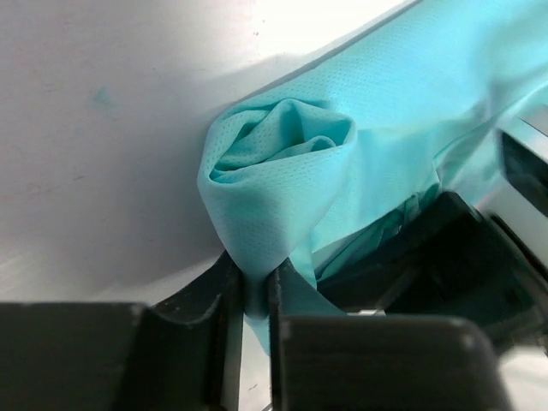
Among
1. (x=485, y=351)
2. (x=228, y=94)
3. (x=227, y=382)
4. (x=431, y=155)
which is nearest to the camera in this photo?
(x=485, y=351)

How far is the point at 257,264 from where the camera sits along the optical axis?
0.12 metres

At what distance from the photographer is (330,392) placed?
2.9 cm

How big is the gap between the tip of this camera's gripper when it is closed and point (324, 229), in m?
0.04

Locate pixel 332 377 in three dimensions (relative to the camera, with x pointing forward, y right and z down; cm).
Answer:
(3.0, 0.5, 1.5)

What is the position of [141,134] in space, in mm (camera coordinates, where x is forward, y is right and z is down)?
(93, -36, -20)

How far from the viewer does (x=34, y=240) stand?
92 millimetres

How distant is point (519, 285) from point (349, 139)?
0.11m

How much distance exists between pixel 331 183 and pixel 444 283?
0.12 m

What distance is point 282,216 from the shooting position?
0.380ft

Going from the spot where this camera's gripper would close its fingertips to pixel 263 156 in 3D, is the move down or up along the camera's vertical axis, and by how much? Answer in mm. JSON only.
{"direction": "up", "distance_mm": 37}

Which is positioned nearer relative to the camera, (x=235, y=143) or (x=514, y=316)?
(x=235, y=143)

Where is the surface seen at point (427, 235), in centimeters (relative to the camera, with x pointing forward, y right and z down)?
(20.2, 9.4, 1.7)

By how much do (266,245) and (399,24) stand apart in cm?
10.2

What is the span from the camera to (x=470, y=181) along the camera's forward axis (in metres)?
0.24

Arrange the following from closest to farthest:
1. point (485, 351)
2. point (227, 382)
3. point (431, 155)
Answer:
1. point (485, 351)
2. point (227, 382)
3. point (431, 155)

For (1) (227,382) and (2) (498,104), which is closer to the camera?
(1) (227,382)

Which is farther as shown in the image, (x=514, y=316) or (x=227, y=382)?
(x=514, y=316)

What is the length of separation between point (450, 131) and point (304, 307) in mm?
171

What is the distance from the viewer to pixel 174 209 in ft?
0.37

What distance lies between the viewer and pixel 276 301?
0.266ft

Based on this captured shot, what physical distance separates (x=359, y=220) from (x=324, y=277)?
0.169 feet

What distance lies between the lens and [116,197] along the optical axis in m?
0.10

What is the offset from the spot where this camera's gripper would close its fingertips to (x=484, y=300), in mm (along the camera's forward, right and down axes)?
(19, 113, 29)

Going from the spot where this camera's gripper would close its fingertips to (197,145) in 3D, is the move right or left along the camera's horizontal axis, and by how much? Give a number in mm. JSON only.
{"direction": "left", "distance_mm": 18}

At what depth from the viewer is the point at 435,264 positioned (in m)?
0.20

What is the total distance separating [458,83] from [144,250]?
0.17 meters
